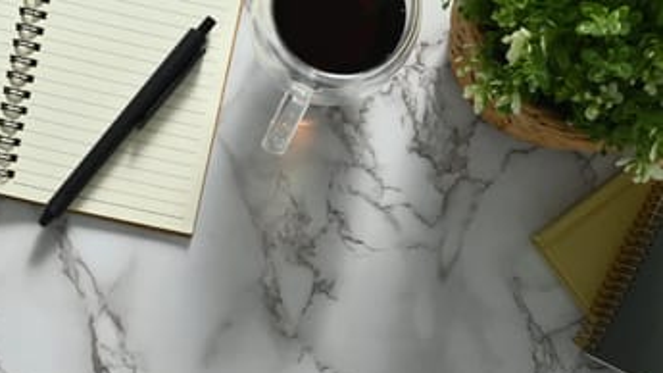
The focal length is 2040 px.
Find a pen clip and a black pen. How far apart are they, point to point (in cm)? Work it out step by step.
Pen clip: at (170, 91), depth ~ 108.8 cm
Black pen: at (131, 116), depth ~ 108.0 cm
Difference in the image plane ~ 2.5 cm
Depth difference = 108.8 - 108.0 = 0.8 cm
Straight-line distance = sqrt(difference in the image plane**2 + depth difference**2) = sqrt(2.5**2 + 0.8**2) = 2.6 cm
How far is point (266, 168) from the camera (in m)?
1.107
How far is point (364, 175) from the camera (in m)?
1.107
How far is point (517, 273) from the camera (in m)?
1.102
